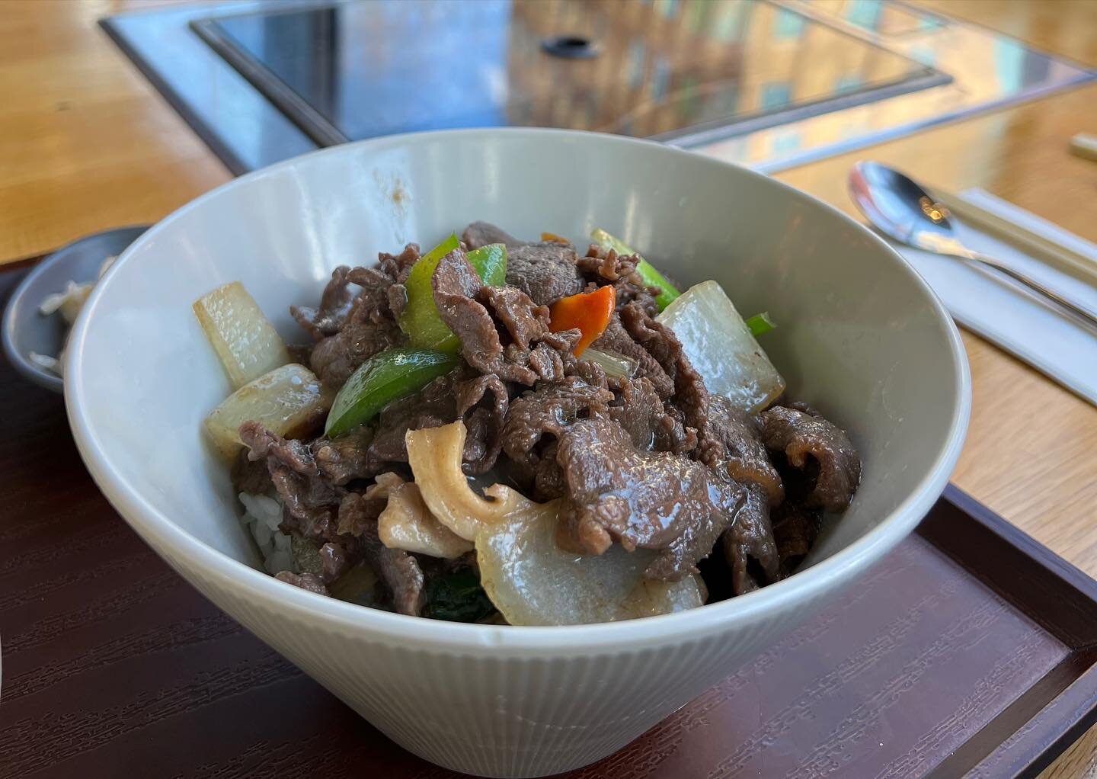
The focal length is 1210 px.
Q1. Give me the longest visible dimension of the bowl rim at 506,634. [cm] Return JSON.
A1. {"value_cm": 15.1}

Q2. The green bell pepper slice at 384,385 or the bowl rim at 506,634, farther from camera? Return JSON.
A2. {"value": "green bell pepper slice"}

Q3. Tell me how far into the scene the spoon bowl at 897,203 sits, measured from the camera. [cm] Return JSON.
A3. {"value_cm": 47.5}

